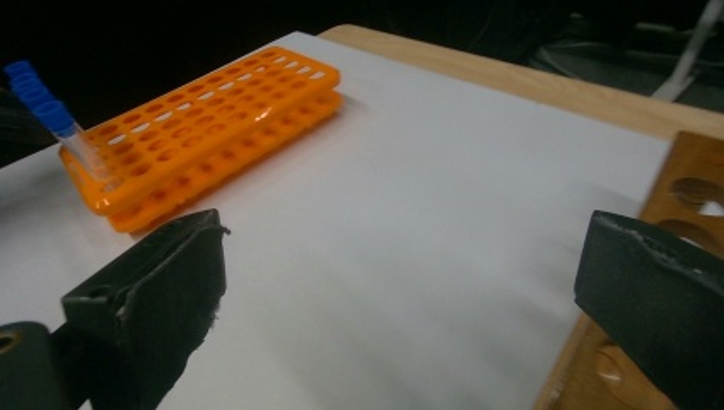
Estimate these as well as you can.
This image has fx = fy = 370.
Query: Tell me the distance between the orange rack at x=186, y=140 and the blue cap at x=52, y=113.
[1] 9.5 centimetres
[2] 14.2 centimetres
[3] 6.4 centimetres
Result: [1] 9.5 centimetres
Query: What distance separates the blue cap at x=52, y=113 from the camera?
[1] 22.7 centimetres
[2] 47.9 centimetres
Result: [1] 22.7 centimetres
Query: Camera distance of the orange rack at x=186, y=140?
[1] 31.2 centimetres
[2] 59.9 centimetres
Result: [1] 31.2 centimetres
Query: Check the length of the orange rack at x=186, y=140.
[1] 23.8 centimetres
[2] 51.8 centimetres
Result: [1] 23.8 centimetres
